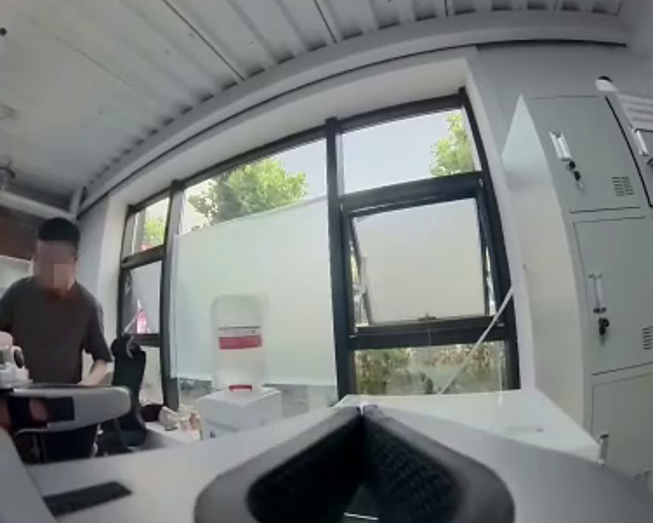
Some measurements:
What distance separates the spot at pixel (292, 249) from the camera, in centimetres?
Close to 183.7 centimetres.
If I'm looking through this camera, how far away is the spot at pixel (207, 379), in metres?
Estimated at 1.976 metres.
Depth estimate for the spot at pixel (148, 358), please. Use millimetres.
Depth: 2322 millimetres.
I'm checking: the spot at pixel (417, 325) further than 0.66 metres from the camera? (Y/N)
Y
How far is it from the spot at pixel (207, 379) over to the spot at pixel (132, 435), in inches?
About 28.1 inches, straight-line.
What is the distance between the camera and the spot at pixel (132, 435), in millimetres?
1409 millimetres, roughly.
